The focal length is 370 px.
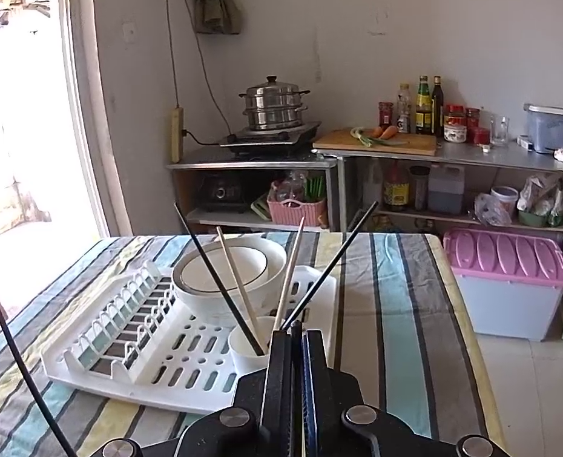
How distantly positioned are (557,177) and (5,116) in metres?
3.84

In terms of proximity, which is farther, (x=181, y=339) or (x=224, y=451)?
(x=181, y=339)

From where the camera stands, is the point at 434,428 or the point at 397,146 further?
the point at 397,146

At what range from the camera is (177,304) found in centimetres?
52.6

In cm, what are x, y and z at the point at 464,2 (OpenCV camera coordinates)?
(77.9, -99.6, 126.1)

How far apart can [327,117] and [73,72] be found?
1.14m

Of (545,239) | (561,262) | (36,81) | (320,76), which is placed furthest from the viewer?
(36,81)

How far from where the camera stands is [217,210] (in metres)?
1.68

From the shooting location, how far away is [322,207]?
4.656ft

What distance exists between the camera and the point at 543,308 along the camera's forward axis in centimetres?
114.1

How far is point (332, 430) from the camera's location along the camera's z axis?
7.4 centimetres

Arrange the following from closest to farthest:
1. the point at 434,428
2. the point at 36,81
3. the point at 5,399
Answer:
the point at 434,428 < the point at 5,399 < the point at 36,81

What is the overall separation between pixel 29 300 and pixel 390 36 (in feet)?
5.35

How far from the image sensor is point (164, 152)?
1529mm

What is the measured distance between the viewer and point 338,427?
0.07m

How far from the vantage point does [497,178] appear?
149.3 centimetres

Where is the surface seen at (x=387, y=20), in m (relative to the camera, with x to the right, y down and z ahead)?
(0.461, -0.936, 1.432)

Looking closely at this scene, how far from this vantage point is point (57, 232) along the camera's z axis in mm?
2787

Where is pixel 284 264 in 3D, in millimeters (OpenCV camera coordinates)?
(4, 46, 470)

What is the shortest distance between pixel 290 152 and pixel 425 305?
101.9 cm

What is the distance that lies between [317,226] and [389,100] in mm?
677

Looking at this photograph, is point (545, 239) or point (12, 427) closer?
point (12, 427)

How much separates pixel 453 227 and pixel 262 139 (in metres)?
0.92
